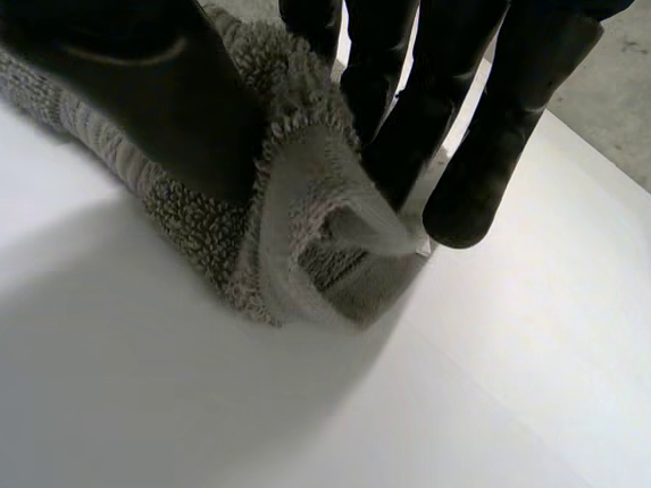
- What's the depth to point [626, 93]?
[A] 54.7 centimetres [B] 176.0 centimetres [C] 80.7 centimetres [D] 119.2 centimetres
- [A] 54.7 centimetres
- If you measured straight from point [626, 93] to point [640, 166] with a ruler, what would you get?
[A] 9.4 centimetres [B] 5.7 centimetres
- [A] 9.4 centimetres
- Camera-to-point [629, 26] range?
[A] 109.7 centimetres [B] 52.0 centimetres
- [B] 52.0 centimetres
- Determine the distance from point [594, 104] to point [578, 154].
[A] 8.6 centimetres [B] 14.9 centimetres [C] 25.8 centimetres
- [A] 8.6 centimetres
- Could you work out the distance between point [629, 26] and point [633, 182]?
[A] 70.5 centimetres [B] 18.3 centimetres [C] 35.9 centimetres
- [B] 18.3 centimetres
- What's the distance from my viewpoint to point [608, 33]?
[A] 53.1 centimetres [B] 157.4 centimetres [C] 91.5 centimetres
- [A] 53.1 centimetres
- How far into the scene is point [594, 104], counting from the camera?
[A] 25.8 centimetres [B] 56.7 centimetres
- [B] 56.7 centimetres
